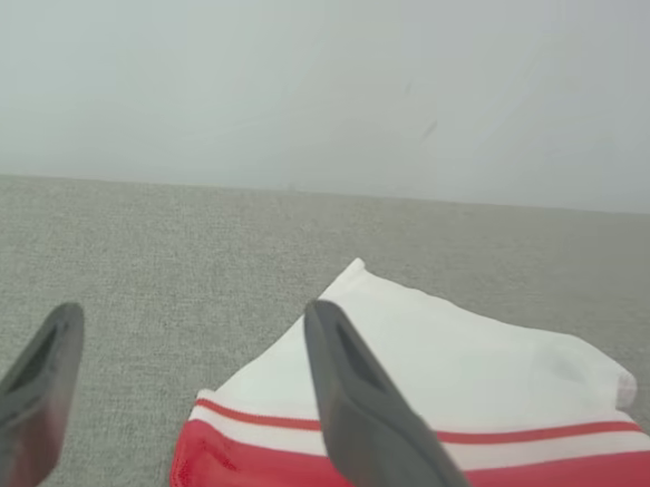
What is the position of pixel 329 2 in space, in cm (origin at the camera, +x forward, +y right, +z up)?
(48.1, 0.1, 19.8)

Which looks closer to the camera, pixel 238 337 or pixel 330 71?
pixel 238 337

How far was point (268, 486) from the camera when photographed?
0.518 ft

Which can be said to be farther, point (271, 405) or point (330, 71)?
point (330, 71)

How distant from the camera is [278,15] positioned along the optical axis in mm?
475

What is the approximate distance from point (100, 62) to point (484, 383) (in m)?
0.401

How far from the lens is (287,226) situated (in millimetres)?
331

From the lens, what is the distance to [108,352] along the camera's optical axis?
203 millimetres

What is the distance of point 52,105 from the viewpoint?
18.12 inches

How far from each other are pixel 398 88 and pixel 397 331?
33.3cm

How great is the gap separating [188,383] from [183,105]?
35.0 cm

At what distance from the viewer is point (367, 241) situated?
330 millimetres

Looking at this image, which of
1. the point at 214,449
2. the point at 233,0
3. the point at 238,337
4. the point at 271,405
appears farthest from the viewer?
the point at 233,0

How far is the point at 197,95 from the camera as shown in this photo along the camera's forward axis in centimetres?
49.0

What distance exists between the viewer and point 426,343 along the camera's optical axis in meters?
0.249

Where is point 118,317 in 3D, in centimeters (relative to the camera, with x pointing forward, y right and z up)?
(22.3, -8.8, -3.1)

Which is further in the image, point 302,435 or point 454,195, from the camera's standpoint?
point 454,195

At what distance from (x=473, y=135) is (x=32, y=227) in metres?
0.428

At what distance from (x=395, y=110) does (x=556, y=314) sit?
0.964 ft

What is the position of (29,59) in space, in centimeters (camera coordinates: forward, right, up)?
(43.8, -25.0, 16.2)

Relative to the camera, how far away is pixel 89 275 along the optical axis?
0.802 ft

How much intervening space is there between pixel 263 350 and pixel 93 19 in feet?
1.170

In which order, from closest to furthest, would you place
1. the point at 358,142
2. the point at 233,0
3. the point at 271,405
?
the point at 271,405
the point at 233,0
the point at 358,142
